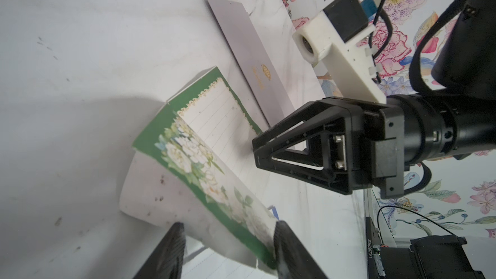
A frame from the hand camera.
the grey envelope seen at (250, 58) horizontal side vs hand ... Right.
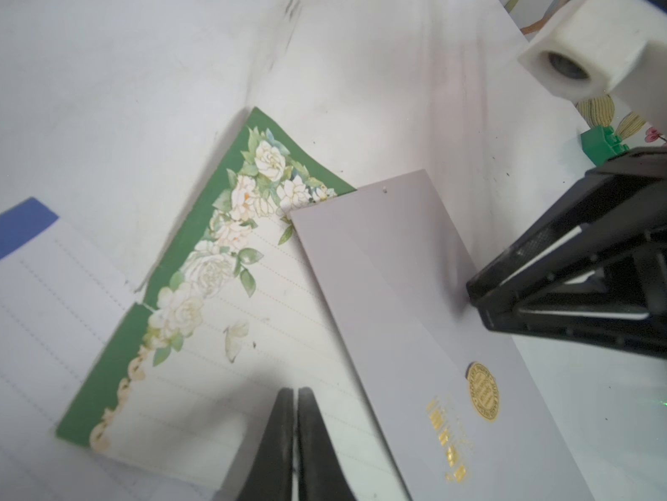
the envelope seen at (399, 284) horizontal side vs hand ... Right.
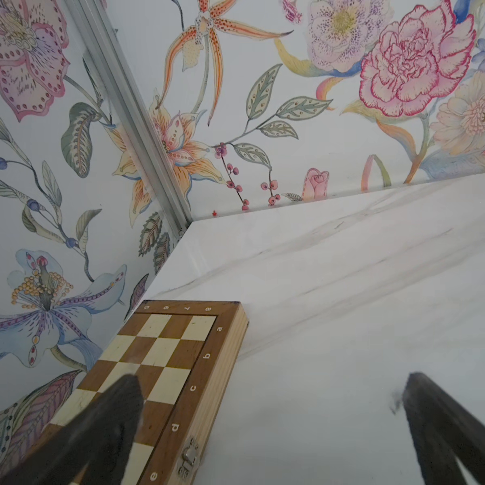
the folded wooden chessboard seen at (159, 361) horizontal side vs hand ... Left.
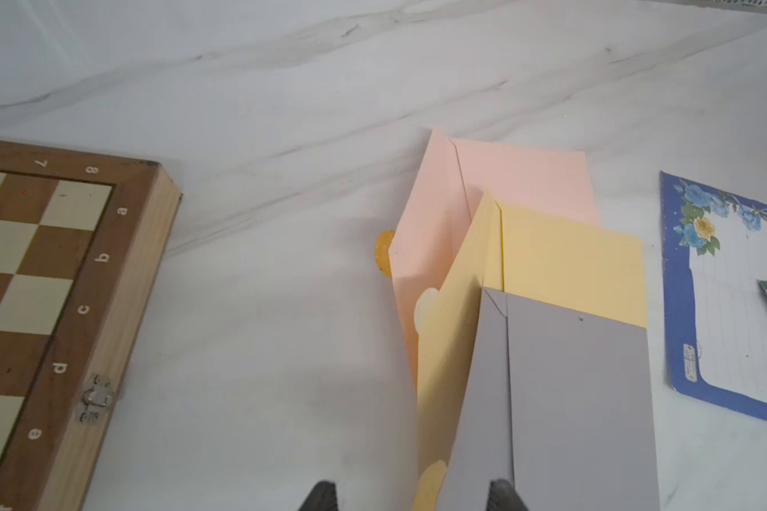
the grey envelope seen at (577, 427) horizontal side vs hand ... Right.
